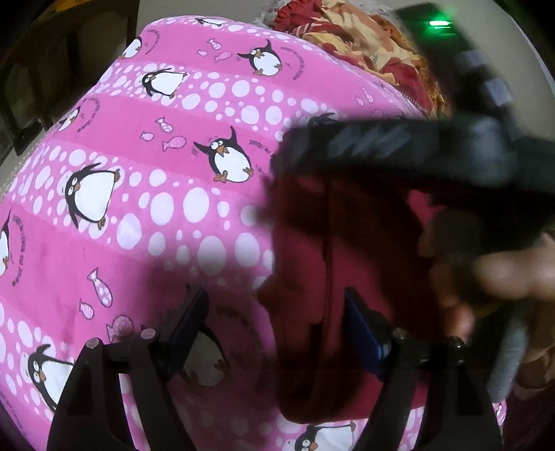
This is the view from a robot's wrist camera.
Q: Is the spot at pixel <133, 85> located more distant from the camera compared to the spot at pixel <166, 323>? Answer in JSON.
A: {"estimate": true}
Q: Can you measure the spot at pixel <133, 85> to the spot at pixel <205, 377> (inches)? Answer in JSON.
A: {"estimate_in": 10.7}
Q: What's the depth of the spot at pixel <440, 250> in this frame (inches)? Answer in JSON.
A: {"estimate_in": 3.2}
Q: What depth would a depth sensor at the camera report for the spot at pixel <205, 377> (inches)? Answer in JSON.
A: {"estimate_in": 3.8}
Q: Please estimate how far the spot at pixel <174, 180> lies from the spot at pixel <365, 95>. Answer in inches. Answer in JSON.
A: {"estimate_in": 8.9}
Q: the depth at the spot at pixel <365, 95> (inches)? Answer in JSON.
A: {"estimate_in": 7.8}
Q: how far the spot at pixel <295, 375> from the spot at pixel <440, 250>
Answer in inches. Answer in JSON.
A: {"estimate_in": 4.1}
